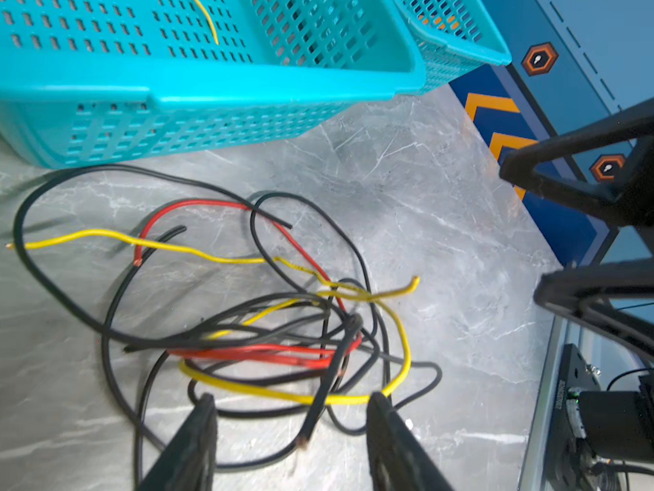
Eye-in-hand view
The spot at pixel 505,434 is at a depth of 32.2 centimetres.
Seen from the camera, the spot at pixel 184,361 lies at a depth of 16.5 centimetres.
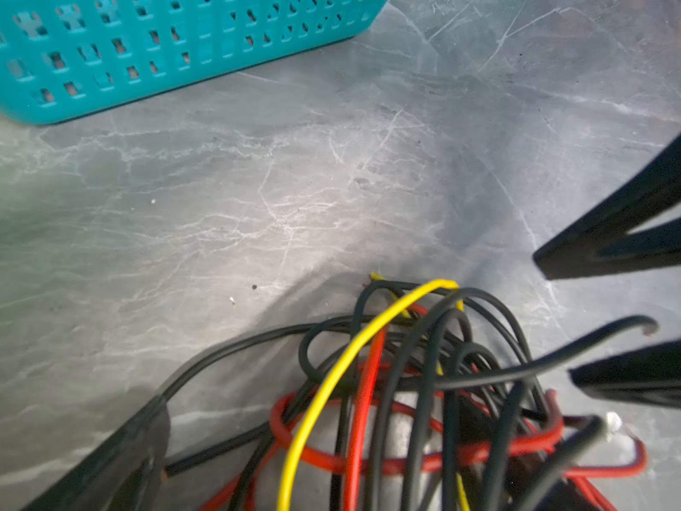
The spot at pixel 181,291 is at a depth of 10.5 centimetres.
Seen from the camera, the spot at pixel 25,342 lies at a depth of 8.6 centimetres.
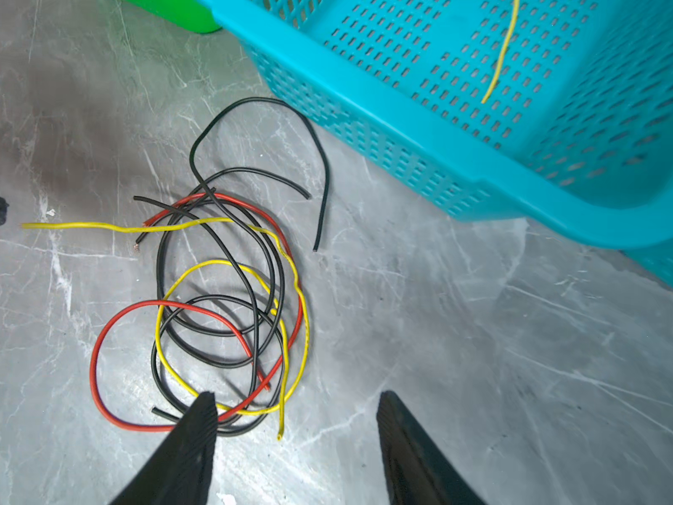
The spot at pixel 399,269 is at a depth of 21.1 centimetres.
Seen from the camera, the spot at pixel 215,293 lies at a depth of 20.3 centimetres.
